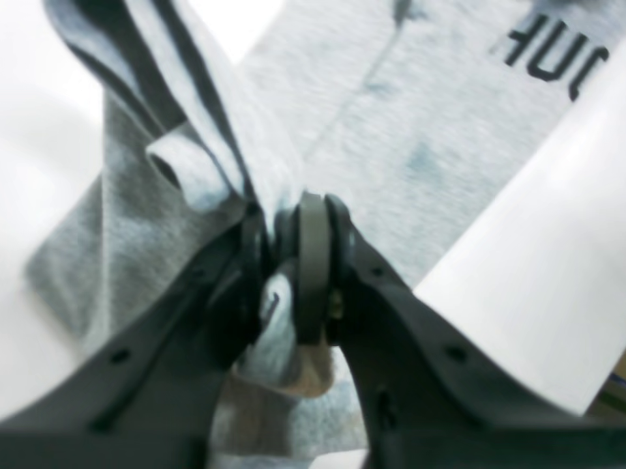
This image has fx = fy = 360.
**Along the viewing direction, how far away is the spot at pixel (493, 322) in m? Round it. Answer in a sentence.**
It's 0.21 m away.

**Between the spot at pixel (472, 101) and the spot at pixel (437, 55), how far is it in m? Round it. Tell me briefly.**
0.03 m

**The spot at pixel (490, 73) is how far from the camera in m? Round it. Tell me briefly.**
Looks like 0.22 m.

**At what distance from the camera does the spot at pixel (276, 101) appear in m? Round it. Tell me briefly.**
Looks like 0.21 m.

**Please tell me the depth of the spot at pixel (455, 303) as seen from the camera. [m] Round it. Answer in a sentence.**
It's about 0.21 m away.

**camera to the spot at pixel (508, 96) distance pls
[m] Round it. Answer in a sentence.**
I'd say 0.22 m.

